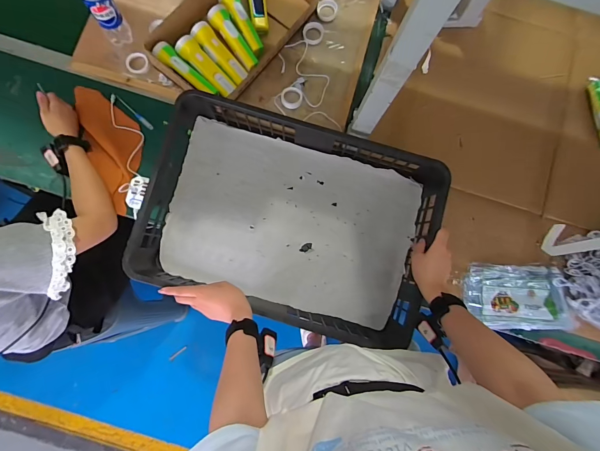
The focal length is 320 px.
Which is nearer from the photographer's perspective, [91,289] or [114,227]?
[114,227]

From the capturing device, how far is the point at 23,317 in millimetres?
694

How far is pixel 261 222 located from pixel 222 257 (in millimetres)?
124

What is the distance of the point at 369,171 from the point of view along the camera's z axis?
75.3 cm

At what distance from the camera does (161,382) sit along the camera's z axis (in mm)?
1390

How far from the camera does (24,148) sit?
785mm

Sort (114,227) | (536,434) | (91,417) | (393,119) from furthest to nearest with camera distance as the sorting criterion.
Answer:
1. (91,417)
2. (393,119)
3. (114,227)
4. (536,434)

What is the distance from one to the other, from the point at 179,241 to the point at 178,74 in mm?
381

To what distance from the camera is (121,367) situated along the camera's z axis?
1.410 m

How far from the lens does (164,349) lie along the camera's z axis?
1409 millimetres

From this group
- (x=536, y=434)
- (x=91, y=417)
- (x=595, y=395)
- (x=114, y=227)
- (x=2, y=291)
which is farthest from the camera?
(x=91, y=417)

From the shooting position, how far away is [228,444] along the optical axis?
0.348 meters

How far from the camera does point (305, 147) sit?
2.515 feet

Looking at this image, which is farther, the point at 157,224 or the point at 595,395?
the point at 595,395

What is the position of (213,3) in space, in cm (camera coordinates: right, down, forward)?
(-21.2, -54.1, 79.2)

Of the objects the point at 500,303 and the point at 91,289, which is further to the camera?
the point at 91,289

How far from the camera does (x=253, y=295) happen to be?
0.745 meters

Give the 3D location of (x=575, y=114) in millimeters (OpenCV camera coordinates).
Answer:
(706, -283, 831)

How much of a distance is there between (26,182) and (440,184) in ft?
3.161

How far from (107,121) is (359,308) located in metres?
0.748

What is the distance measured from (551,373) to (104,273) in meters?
1.449

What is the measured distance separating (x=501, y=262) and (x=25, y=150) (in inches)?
46.18

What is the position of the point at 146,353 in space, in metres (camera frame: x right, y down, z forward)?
(-0.669, 0.558, 1.415)
